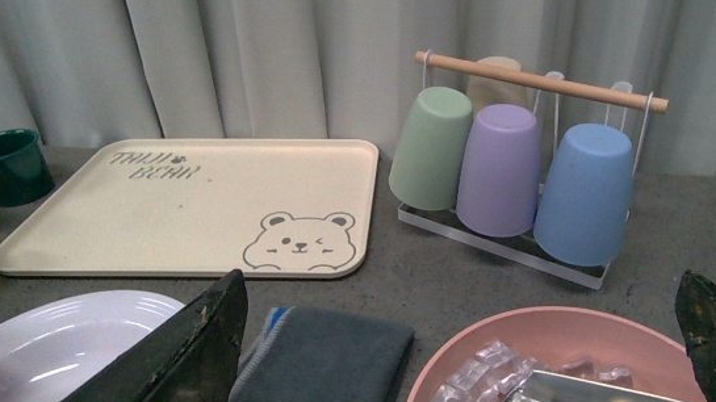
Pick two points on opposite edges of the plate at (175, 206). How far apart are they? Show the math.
Physical span: about 38.9 cm
Edge pixels: (38, 208), (371, 208)
Span in the image = 371 - 38 = 333 px
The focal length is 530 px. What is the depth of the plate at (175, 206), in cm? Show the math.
Distance from the camera = focal length * physical span / span in the image = 530 * 38.9 / 333 = 61.9 cm
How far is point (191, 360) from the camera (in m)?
0.077
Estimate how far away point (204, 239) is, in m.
0.563
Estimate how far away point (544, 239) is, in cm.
46.4
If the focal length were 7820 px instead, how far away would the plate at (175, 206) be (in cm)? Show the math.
Distance from the camera = focal length * physical span / span in the image = 7820 * 38.9 / 333 = 913.5 cm
